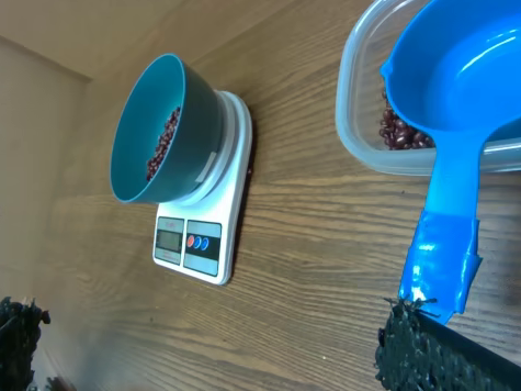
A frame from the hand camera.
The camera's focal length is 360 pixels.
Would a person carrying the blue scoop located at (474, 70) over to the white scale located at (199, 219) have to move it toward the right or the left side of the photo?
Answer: Left.
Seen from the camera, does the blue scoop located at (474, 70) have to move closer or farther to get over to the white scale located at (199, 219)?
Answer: Farther.
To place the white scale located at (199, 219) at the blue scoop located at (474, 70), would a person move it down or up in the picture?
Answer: Up.
